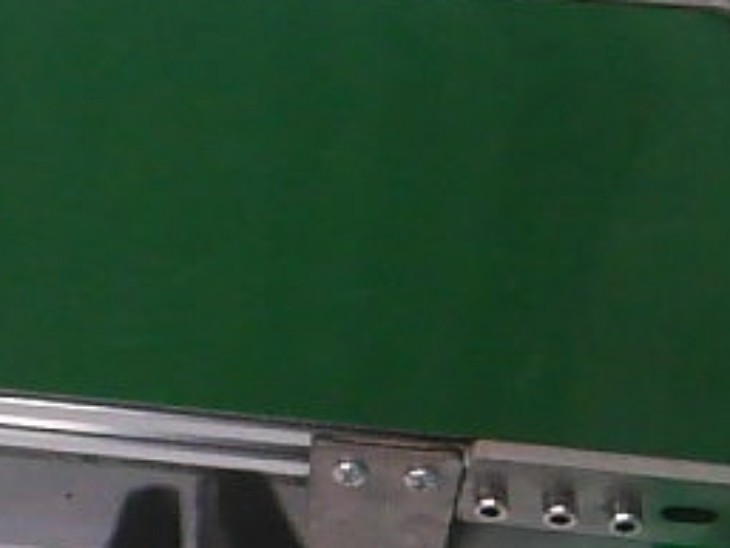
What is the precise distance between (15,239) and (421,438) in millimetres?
108

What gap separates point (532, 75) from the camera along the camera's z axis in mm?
381

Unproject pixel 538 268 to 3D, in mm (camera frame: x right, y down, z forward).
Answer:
(41, -2, 340)

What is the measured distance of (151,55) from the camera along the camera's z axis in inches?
14.71

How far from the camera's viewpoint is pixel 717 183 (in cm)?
36.2

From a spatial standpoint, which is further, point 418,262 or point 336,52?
point 336,52

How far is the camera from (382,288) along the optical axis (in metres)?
0.33

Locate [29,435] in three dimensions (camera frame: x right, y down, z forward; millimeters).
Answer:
(-75, 37, 309)

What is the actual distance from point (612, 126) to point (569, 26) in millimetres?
38

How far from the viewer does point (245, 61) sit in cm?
37.5

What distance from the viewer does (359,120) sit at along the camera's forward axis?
36.6 centimetres

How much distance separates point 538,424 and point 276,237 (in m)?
0.08

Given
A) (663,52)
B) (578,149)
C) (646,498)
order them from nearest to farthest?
(646,498) → (578,149) → (663,52)

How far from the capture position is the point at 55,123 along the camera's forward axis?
1.165 ft

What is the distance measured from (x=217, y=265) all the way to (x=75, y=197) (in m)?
0.04

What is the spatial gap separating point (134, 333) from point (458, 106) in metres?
0.11

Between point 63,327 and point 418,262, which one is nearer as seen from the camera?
point 63,327

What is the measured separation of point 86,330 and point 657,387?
12.8cm

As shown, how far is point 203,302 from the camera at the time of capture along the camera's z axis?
325 mm

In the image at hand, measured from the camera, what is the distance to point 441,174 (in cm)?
35.6

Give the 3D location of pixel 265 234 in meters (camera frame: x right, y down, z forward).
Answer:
(-0.024, -0.010, 0.339)

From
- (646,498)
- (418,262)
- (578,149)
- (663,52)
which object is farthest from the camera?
(663,52)

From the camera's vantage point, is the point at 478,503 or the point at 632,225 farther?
the point at 632,225
